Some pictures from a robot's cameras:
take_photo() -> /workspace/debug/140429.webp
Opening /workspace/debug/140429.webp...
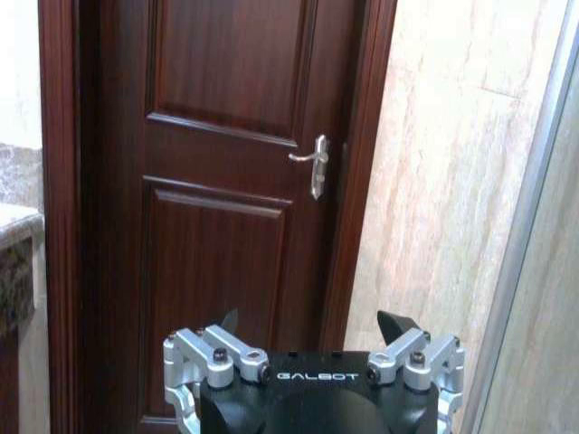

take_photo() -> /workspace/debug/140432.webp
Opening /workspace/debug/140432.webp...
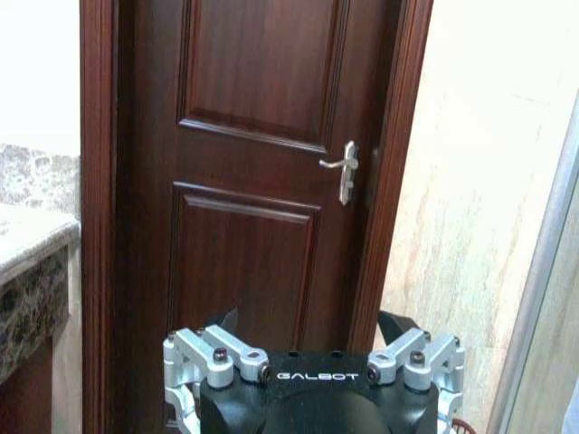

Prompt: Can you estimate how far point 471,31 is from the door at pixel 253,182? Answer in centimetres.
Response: 63.4

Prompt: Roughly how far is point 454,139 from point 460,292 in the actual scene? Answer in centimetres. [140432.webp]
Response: 33.9

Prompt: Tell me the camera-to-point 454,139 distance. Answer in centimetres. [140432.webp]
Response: 78.1

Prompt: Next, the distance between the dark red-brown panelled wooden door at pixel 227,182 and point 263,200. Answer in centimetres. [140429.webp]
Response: 11.0

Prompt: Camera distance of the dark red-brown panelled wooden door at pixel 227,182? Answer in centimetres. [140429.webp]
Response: 84.1

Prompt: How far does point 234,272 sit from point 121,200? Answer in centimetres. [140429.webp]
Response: 34.6

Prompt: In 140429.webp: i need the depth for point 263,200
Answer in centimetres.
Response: 86.2

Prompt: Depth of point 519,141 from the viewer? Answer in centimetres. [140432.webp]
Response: 80.3

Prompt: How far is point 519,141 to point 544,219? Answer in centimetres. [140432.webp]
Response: 20.4

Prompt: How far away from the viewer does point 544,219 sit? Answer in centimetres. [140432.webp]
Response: 85.8

